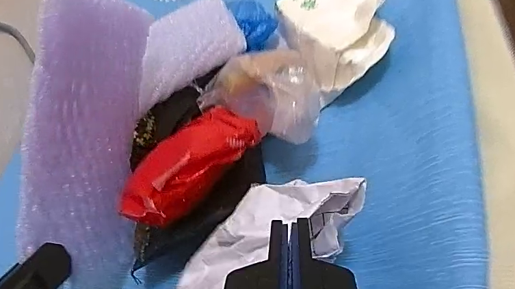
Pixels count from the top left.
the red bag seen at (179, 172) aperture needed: 33 mm.
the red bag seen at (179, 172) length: 69 mm.
